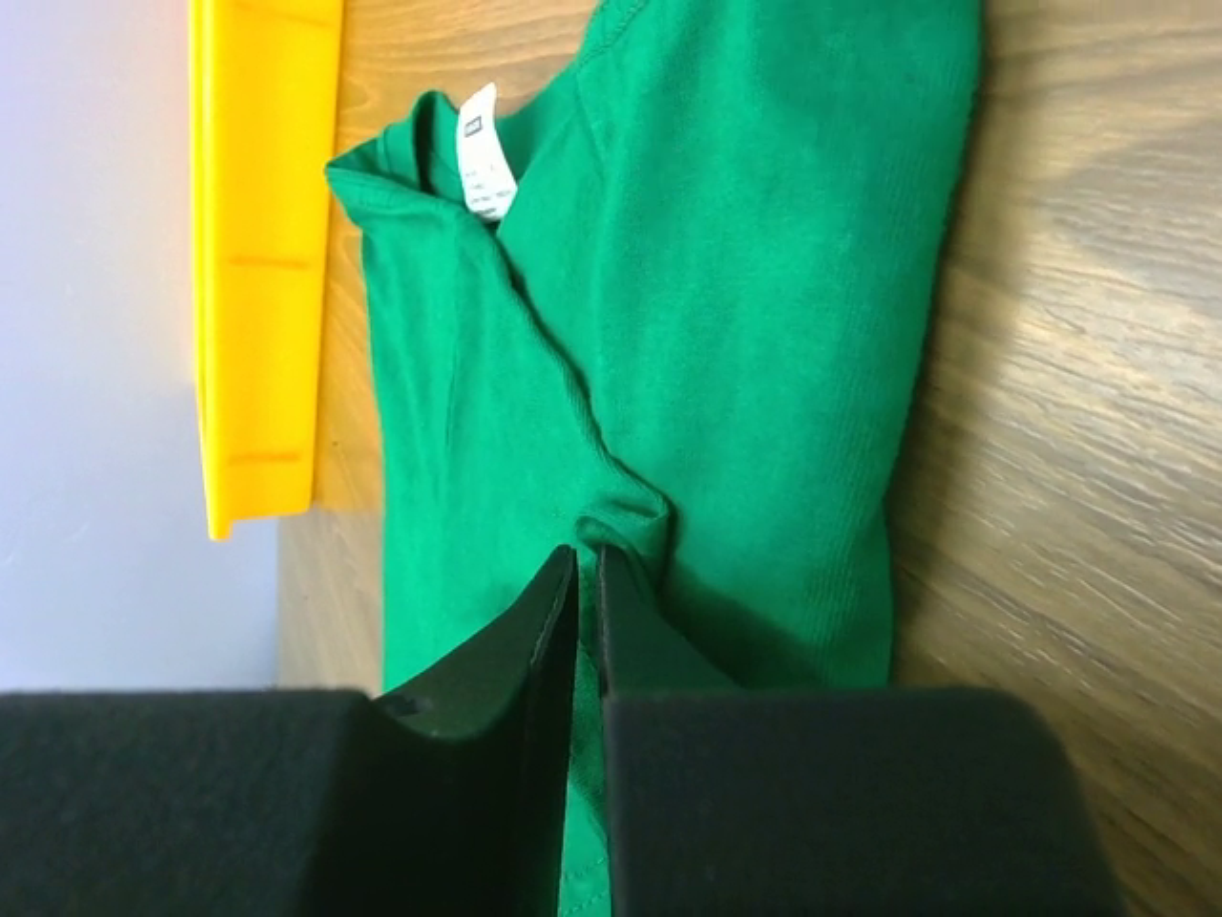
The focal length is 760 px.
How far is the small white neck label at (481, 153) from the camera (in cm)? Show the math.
True size ≈ 3.0 cm
Edge pixels: (470, 97), (496, 220)
Apparent size = √((496 - 470)² + (220 - 97)²) = 126 px
Depth = focal length · true size / apparent size = 760 · 3.0 / 126 = 18.1 cm
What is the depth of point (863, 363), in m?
0.089
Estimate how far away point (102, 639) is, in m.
0.694
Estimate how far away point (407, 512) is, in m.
0.260
